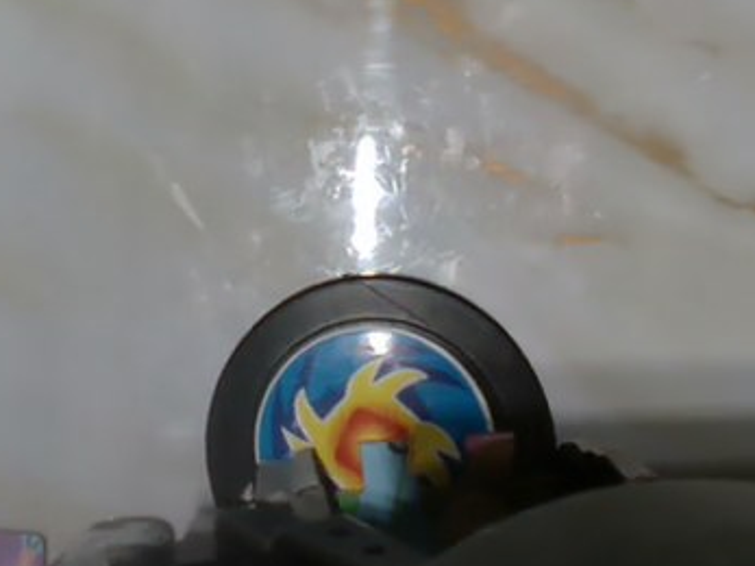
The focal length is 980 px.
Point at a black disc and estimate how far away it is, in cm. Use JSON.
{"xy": [375, 360], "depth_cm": 20.4}
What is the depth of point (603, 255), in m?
0.23
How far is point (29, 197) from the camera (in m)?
0.25
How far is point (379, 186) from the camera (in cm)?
23.7
